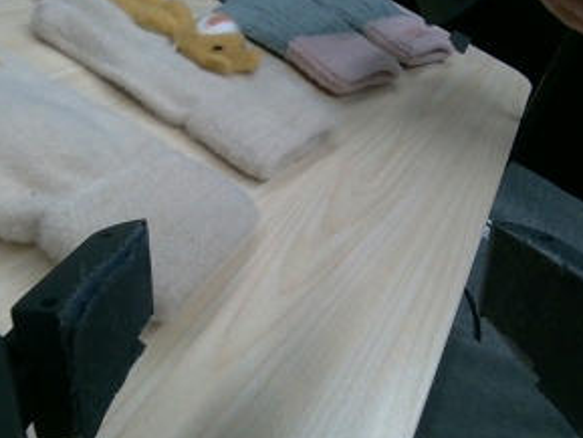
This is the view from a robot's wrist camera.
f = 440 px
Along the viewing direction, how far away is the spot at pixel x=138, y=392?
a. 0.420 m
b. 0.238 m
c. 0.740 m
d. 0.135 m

d.

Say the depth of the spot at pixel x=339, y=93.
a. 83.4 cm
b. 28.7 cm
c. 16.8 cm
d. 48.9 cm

b.

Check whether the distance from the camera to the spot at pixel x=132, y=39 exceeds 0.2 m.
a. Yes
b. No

a.

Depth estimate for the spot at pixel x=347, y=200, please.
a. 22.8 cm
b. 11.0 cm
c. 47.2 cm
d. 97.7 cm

a.

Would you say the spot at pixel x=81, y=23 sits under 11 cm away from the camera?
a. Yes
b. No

b.

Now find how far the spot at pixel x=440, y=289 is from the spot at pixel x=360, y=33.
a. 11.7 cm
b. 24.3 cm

b.

